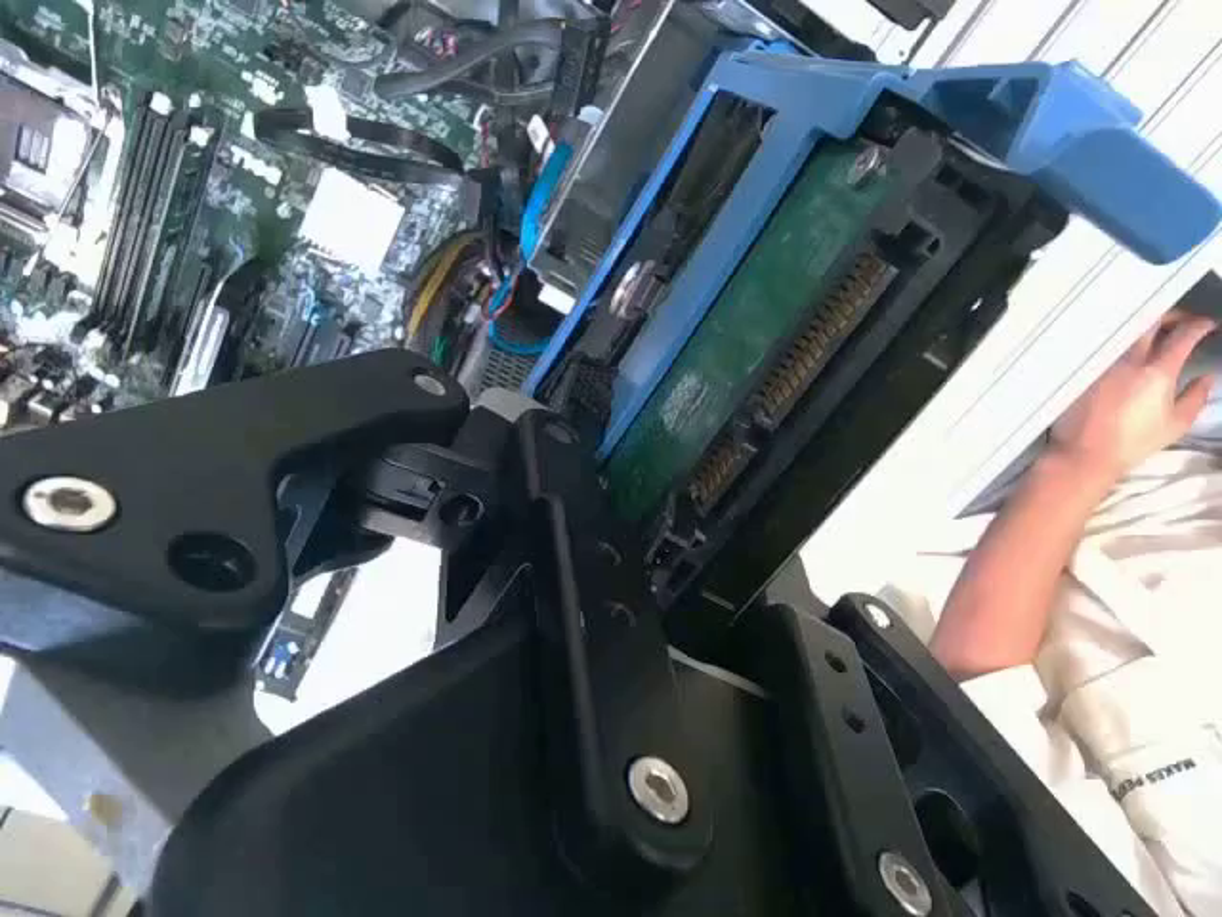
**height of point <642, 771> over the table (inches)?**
~15.2 in

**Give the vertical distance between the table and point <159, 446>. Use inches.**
~14.2 in

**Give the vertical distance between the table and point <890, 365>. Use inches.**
~13.7 in

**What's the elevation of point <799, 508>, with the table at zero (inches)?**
~13.7 in

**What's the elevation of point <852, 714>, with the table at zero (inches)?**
~14.6 in

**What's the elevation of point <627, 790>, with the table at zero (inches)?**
~15.3 in

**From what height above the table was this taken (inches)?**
~16.8 in

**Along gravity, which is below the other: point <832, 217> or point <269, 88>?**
Point <269, 88>

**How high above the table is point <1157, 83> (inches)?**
~0.0 in

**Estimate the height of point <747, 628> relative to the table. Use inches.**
~13.7 in

